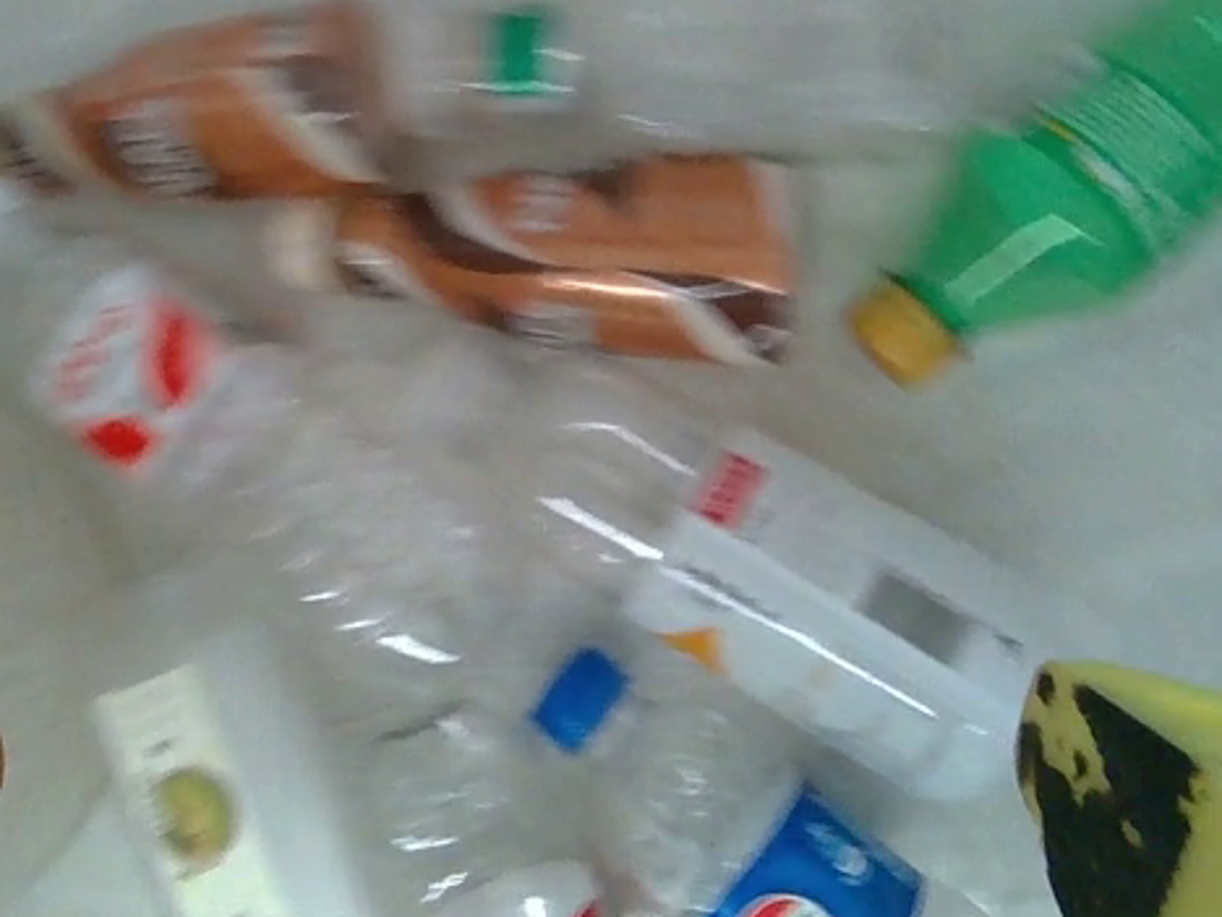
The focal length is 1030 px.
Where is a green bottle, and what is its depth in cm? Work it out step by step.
Pixel: (1131, 144)
Edges: (1071, 92), (1187, 237)
Size in pixels = √((1187 - 1071)² + (237 - 92)²) = 186 px
Real size ≈ 4.7 cm
Depth = focal length × real size / size in pixels = 1030 × 4.7 / 186 = 26.0 cm
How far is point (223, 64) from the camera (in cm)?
30.2
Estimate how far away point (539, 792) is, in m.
0.337
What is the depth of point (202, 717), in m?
0.300
